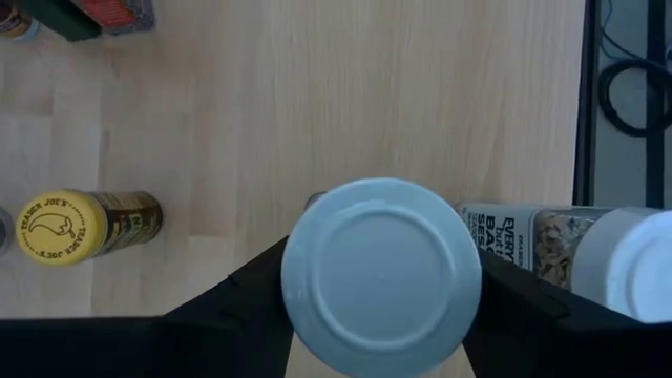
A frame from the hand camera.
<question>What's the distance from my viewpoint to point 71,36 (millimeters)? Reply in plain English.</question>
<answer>It's 306 millimeters away.</answer>
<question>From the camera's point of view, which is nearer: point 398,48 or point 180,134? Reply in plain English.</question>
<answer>Point 398,48, it seems.</answer>
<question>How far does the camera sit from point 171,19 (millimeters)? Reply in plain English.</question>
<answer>Somewhere near 327 millimeters.</answer>
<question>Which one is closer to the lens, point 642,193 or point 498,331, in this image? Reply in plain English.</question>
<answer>Point 498,331 is the nearer one.</answer>
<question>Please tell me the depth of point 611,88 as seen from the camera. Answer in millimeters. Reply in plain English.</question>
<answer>The depth is 1203 millimeters.</answer>
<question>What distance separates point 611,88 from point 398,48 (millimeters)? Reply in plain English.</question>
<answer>Roughly 1401 millimeters.</answer>
